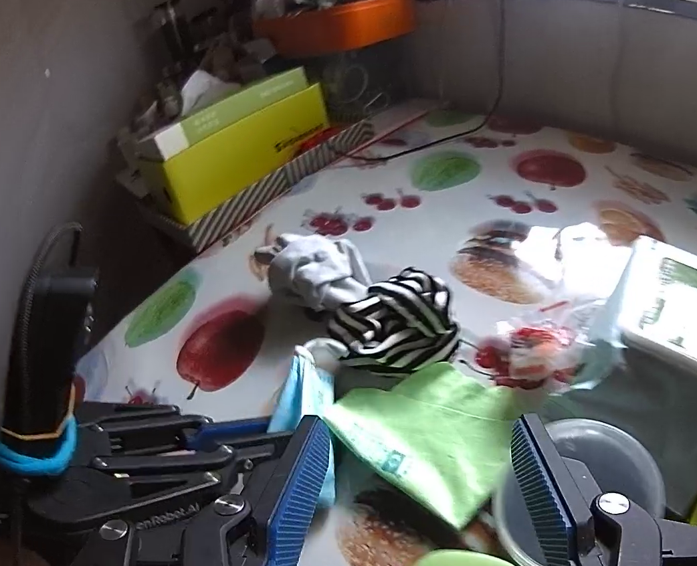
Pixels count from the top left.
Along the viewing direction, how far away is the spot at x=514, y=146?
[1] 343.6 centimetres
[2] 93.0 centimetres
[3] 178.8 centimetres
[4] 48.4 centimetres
4
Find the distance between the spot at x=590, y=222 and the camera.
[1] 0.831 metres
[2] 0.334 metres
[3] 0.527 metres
2
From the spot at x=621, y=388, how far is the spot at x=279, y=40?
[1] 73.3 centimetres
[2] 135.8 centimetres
1
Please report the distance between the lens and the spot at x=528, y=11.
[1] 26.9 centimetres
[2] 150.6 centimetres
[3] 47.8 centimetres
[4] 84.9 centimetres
3
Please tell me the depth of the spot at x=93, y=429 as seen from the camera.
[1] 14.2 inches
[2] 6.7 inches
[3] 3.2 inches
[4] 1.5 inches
2
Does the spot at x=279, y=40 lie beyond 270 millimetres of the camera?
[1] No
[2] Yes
2
